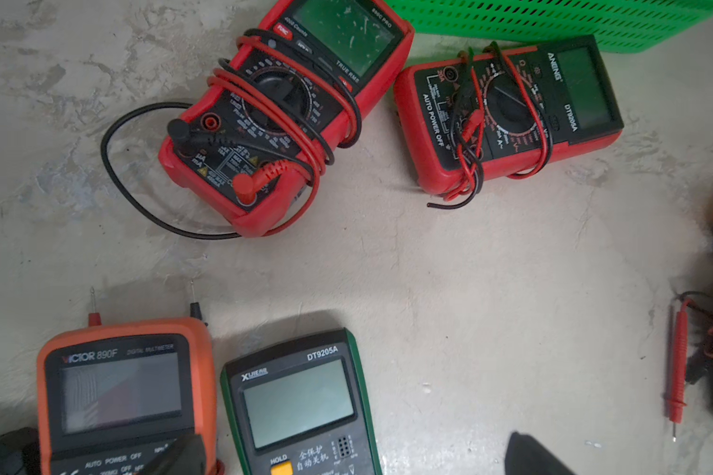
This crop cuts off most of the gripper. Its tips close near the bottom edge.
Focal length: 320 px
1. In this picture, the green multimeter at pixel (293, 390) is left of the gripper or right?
left
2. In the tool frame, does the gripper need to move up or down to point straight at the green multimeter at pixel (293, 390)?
down
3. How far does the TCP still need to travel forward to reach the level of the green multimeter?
approximately 3.2 inches
